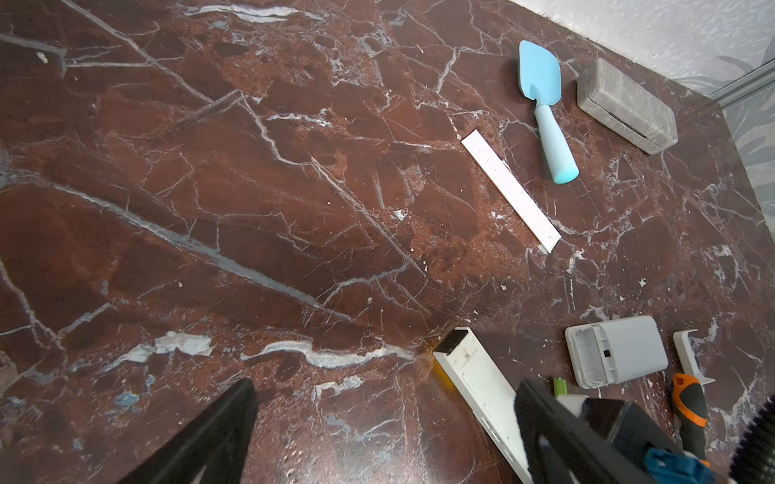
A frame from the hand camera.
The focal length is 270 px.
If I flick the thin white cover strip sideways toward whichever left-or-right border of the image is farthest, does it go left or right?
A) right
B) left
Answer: B
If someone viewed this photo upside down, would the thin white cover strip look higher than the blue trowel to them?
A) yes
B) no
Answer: A
